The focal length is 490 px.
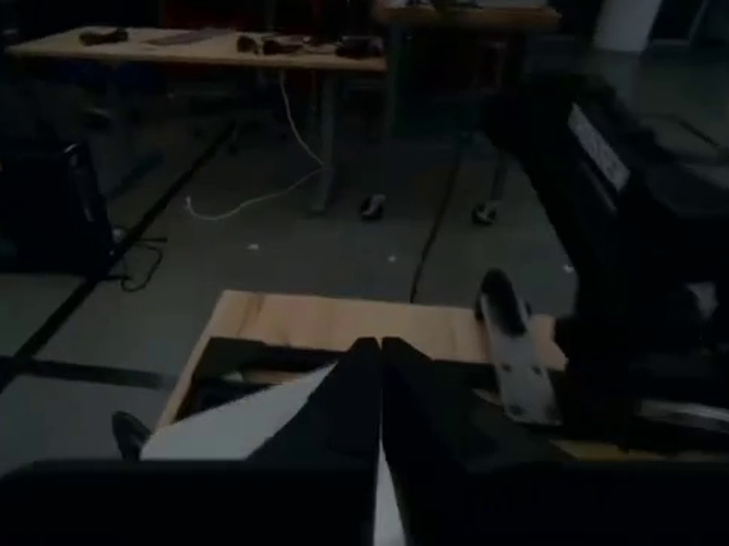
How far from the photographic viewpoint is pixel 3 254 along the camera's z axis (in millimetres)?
1985

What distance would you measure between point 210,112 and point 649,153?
342.0cm

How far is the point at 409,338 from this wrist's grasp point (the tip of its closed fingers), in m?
0.45

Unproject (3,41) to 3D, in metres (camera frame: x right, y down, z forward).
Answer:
(-2.043, -1.311, 2.665)

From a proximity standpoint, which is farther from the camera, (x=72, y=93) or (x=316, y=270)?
(x=72, y=93)

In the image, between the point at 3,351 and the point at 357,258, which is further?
the point at 357,258

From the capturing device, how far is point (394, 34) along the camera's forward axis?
2.09 m

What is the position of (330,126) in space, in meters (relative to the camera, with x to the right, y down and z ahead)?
(-0.183, -0.767, 2.580)

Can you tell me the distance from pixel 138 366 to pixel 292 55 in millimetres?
1505

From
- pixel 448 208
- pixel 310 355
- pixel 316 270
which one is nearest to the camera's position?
pixel 310 355

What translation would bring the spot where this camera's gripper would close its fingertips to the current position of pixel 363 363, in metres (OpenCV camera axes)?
(-0.005, -0.003, -0.019)

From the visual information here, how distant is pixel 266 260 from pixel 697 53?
5052mm

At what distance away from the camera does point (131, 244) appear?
2218 millimetres

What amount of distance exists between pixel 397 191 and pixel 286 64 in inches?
36.98

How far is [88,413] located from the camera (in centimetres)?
144.6

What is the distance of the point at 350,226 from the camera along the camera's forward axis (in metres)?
2.44

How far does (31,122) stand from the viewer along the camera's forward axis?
112.30 inches

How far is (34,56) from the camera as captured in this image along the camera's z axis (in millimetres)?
2253

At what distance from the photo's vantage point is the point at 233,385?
1.543 ft

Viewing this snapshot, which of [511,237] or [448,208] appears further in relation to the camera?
[448,208]

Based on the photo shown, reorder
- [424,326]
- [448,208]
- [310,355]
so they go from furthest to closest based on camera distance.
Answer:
[448,208] → [424,326] → [310,355]

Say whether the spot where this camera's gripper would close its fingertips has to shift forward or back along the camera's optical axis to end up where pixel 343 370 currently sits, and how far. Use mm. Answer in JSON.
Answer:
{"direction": "back", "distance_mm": 22}

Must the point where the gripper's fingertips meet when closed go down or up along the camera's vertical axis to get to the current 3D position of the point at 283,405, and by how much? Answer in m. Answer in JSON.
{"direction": "down", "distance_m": 0.087}

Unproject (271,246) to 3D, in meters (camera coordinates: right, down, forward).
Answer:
(-0.436, -0.122, 2.265)

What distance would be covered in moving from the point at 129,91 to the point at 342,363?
354.5cm

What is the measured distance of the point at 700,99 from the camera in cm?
408.4

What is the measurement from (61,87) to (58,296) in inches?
69.19
